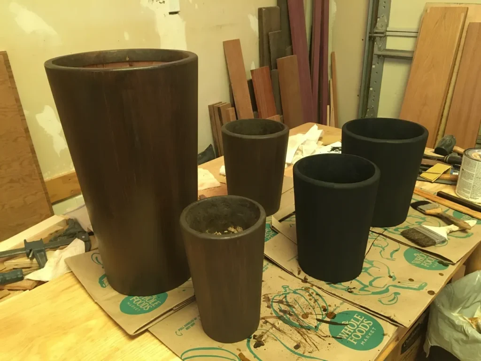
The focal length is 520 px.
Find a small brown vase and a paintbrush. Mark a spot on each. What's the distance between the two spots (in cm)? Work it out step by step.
Small brown vase: pixel (226, 263), depth ≈ 89.2 cm
Paintbrush: pixel (431, 234), depth ≈ 121.4 cm
Gap in the image plane ≈ 46.8 cm
Depth gap = 121.4 - 89.2 = 32.2 cm
Total distance = √(gap in the image plane² + depth gap²) = √(46.8² + 32.2²) = 56.8 cm
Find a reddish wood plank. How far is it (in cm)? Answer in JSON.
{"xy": [238, 78], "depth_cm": 220.8}
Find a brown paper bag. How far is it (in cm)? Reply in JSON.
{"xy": [378, 278], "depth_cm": 110.1}
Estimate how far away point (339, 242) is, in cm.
104.8
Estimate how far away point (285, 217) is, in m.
1.316
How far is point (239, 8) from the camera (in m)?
2.151
